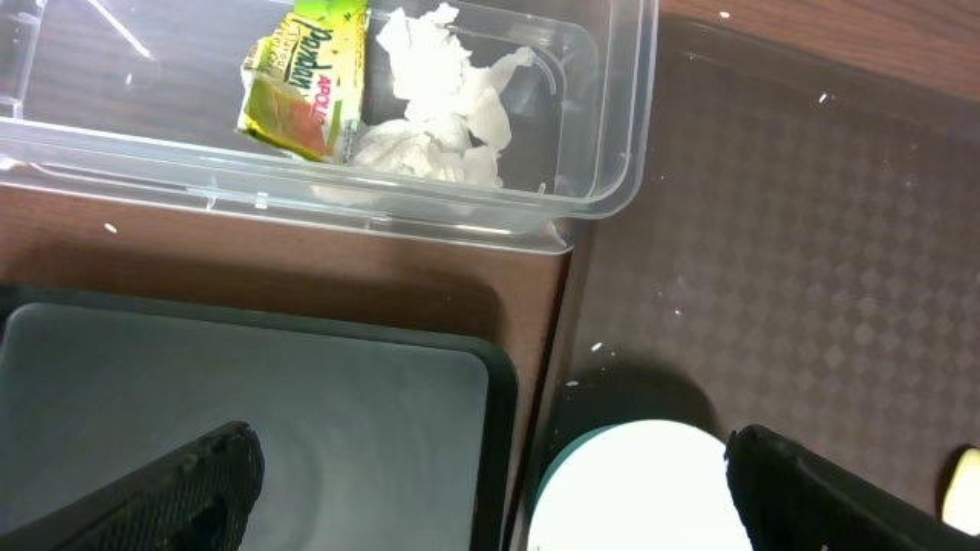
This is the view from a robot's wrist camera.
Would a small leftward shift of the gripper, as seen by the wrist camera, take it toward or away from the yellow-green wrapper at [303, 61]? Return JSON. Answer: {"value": "toward"}
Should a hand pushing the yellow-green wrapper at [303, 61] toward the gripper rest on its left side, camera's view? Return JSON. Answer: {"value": "yes"}
